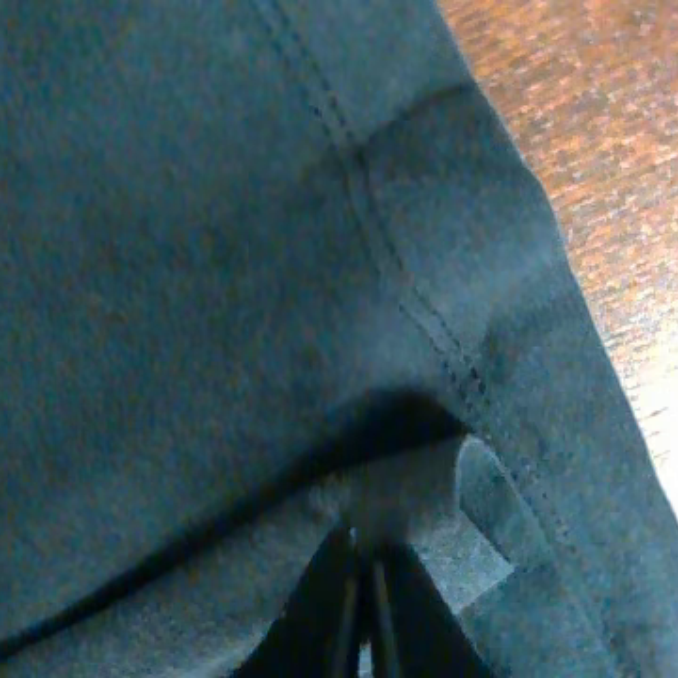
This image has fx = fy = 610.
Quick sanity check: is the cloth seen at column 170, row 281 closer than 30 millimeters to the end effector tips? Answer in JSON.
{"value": false}
